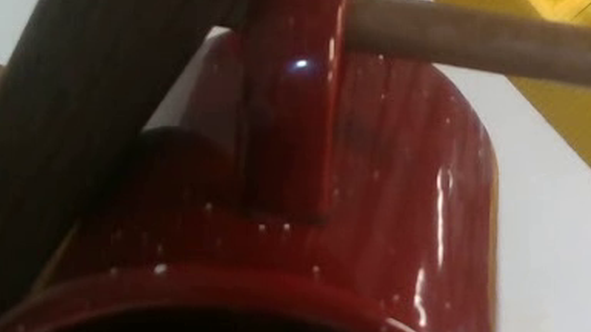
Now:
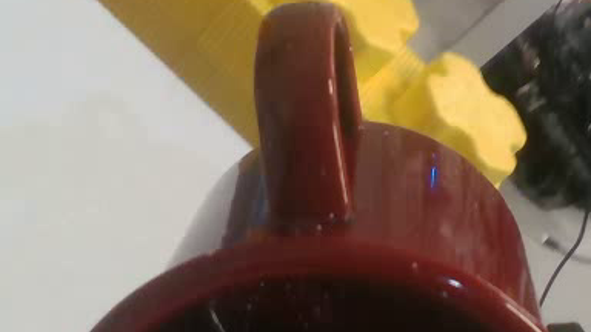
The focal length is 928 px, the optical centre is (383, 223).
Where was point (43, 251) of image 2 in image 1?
hidden
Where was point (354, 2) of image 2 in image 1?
out of view
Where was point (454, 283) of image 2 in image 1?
moved
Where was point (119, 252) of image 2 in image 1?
[510, 328]
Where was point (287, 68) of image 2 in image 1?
moved
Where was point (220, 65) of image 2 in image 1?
hidden
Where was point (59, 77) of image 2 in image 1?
hidden
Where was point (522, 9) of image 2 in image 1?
out of view
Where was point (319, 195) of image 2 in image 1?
moved
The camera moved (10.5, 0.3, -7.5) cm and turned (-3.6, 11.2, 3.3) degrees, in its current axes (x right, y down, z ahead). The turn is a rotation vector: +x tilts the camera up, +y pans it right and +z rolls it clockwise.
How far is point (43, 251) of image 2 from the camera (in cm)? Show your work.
Match in image 1: hidden, so can't triangulate
Estimated depth ≈ 41.6 cm
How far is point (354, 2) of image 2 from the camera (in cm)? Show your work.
Match in image 1: out of view, so can't triangulate
Estimated depth ≈ 81.7 cm
